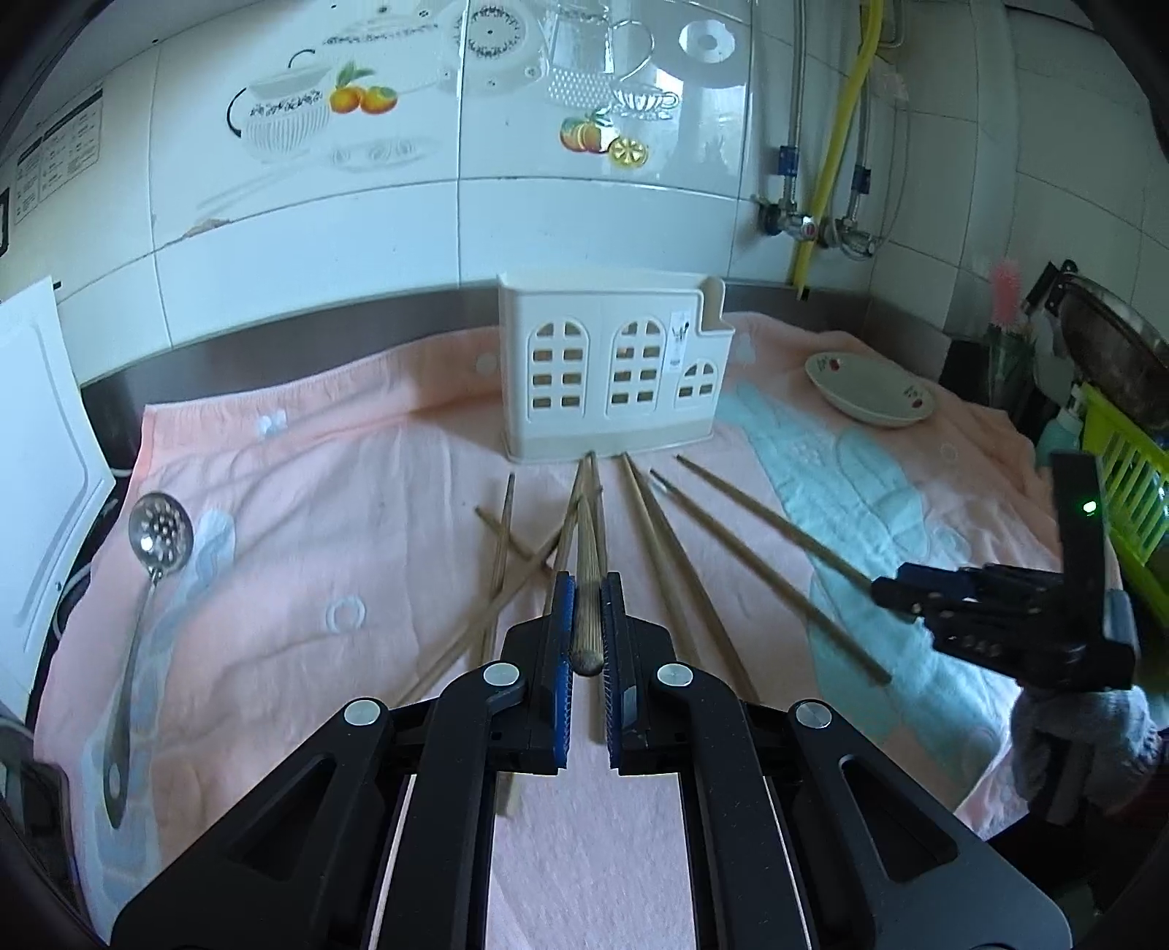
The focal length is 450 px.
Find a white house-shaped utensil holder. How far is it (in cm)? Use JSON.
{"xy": [614, 361], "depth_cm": 33.1}
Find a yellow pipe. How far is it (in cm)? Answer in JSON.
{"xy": [801, 268], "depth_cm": 53.5}
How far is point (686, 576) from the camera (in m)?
0.274
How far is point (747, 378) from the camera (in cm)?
53.9
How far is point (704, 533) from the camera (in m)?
0.309
